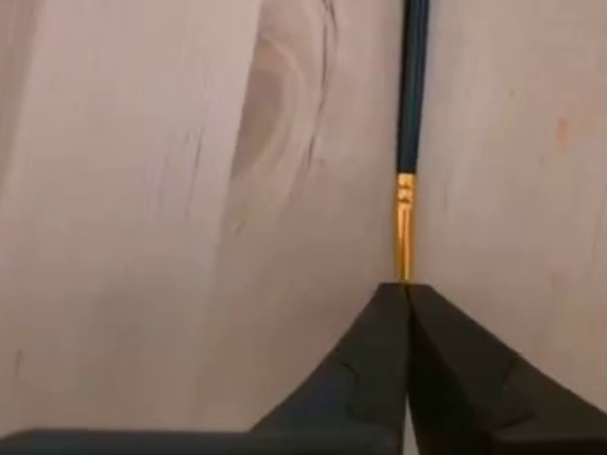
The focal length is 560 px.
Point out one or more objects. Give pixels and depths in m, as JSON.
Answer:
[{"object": "gold ferrule", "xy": [404, 230], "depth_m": 0.107}]

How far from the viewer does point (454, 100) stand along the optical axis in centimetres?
10.7

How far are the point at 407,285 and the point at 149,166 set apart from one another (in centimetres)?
5.4

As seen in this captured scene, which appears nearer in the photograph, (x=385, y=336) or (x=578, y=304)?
(x=385, y=336)

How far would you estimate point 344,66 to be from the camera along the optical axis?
0.356 ft

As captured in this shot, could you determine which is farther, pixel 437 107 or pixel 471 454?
pixel 437 107

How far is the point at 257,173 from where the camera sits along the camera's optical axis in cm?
10.9

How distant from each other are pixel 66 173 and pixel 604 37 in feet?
0.354

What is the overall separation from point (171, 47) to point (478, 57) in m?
0.059

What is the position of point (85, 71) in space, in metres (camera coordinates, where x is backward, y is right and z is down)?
(-0.112, -0.041, -0.030)

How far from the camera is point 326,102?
109mm

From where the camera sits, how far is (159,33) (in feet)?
0.364

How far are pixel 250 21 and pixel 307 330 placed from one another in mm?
60

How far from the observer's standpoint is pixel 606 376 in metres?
0.104

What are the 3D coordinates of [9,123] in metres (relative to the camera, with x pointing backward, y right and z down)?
(-0.113, -0.056, -0.020)

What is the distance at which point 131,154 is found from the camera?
0.364 ft

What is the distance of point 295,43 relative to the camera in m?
0.109

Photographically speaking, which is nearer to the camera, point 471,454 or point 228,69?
point 471,454
